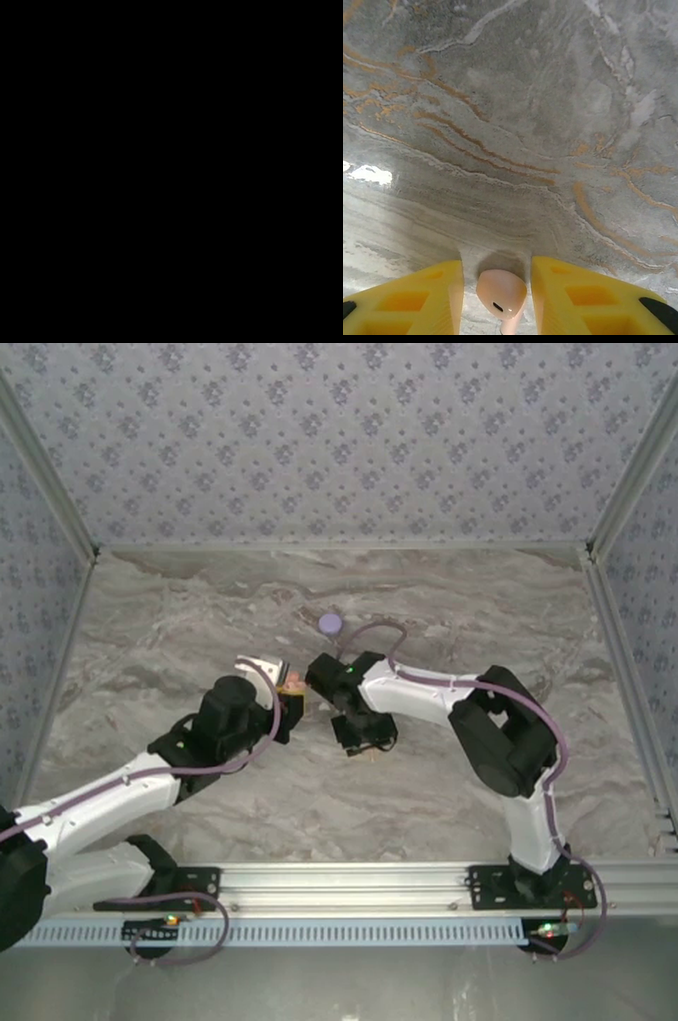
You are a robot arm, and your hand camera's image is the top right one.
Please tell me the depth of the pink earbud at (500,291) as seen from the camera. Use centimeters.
Roughly 8.9 cm.
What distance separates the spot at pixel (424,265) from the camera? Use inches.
It's 3.5 in away.
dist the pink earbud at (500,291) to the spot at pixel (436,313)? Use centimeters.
Close to 3.4 cm.
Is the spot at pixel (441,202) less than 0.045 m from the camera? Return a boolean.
false
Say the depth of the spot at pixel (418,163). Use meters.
Estimated at 0.074 m.
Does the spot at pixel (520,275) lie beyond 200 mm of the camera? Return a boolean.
false
